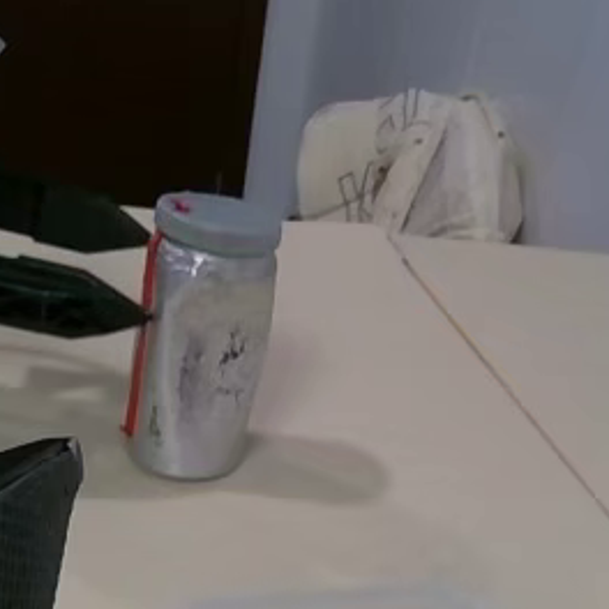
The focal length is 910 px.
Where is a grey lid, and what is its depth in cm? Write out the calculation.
Position in the image: (215, 224)
Edge pixels: (154, 217), (280, 232)
Apparent size = √((280 − 154)² + (232 − 217)²) = 127 px
True size ≈ 4.8 cm
Depth = focal length × true size ÷ apparent size = 910 × 4.8 ÷ 127 = 34.4 cm
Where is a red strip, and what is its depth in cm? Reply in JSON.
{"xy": [134, 400], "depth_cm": 37.6}
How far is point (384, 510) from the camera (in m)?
0.40
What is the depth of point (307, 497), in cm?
39.4
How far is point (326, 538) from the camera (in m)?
0.37
